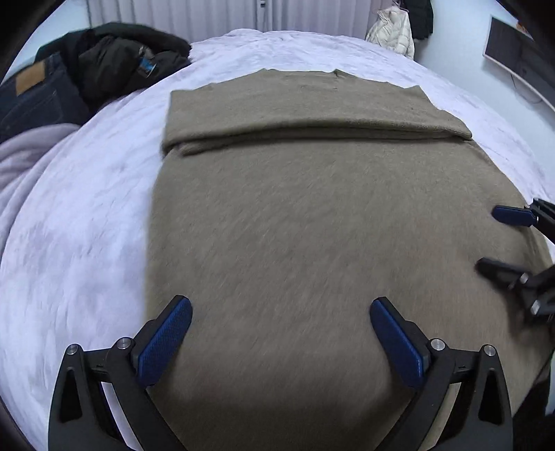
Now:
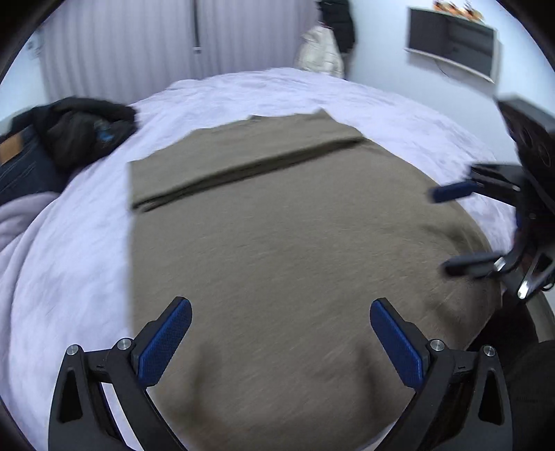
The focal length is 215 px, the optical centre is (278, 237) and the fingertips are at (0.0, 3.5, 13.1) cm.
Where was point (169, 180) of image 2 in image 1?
[221, 119]
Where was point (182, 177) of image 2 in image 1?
[239, 119]
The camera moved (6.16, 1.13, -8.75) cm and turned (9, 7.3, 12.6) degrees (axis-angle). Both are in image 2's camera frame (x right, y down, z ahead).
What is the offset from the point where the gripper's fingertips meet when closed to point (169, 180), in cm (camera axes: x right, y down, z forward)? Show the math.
Match in image 1: (221, 119)
Lens distortion: too large to triangulate
Depth by eye ≈ 27.5 cm
Right of the camera ≈ -15.9 cm
Down from the camera ≈ -8.3 cm
Offset = (right, down, depth) − fingertips = (-15.9, -8.3, 27.5) − (0.0, 3.5, 13.1) = (-15.9, -11.8, 14.4) cm
Between the fingers? no
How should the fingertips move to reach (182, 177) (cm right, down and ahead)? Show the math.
Match in image 1: (239, 119)
Lens distortion: too large to triangulate
Depth by eye ≈ 27.4 cm
Right of the camera ≈ -13.6 cm
Down from the camera ≈ -8.4 cm
Offset = (right, down, depth) − fingertips = (-13.6, -8.4, 27.4) − (0.0, 3.5, 13.1) = (-13.6, -11.9, 14.3) cm
Between the fingers? no
